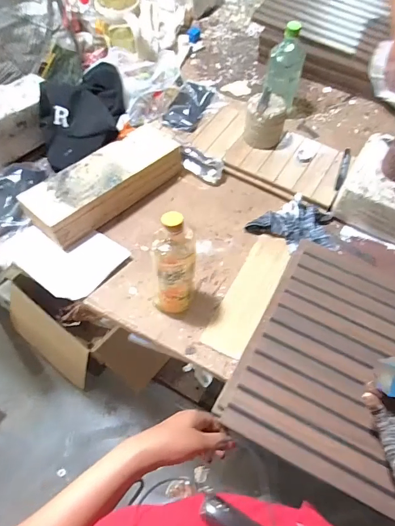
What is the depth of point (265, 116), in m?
0.787
